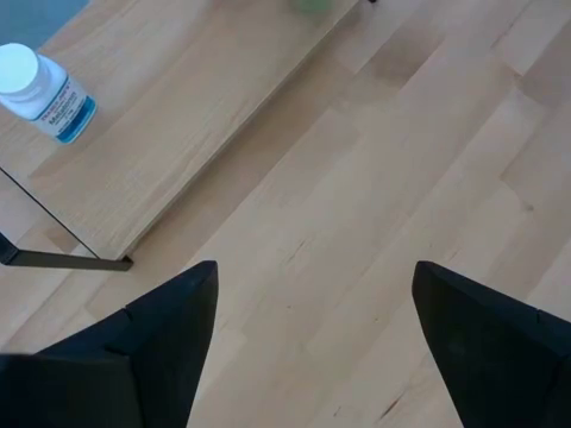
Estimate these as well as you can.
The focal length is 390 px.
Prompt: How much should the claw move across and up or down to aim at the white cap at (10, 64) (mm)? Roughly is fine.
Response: left: 207 millimetres, up: 66 millimetres

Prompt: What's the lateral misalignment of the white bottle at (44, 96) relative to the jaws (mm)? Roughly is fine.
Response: left: 190 millimetres

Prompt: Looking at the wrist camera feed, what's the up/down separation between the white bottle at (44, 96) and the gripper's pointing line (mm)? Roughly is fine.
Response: up: 43 millimetres

